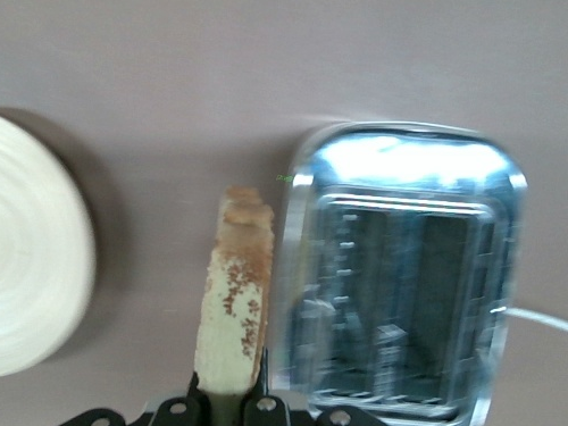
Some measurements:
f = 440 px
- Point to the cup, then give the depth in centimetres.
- no cup in view
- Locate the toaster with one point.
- x=394, y=290
